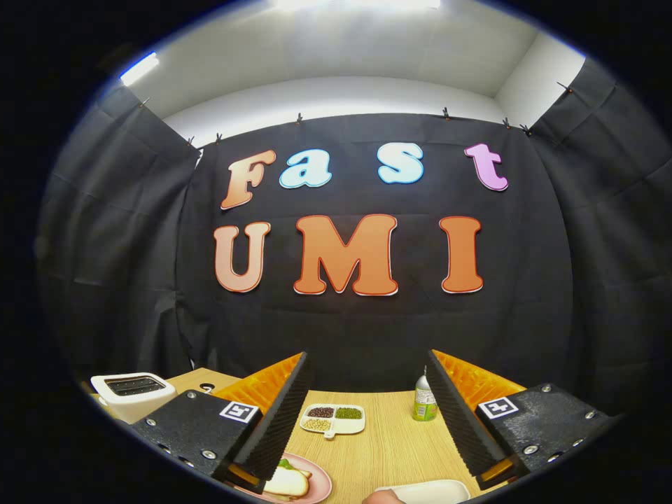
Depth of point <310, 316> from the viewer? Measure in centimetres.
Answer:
That's 80.4 cm.
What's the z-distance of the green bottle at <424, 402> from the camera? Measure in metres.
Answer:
I'd estimate 0.388 m.
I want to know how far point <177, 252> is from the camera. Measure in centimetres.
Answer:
It's roughly 104.5 cm from the lens.
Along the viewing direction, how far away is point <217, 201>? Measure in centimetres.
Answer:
The depth is 110.1 cm.
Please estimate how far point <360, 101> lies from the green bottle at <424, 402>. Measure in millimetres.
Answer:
Around 1698 mm.
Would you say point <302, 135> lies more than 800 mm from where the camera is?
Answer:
yep
